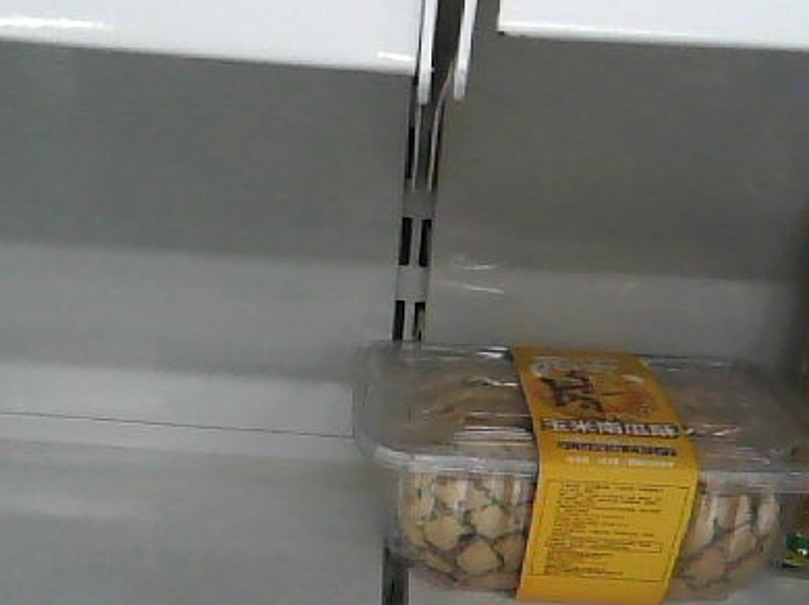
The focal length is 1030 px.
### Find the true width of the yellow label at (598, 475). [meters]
Roughly 0.073 m.

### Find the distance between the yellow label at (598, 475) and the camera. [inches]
The depth is 18.3 in.

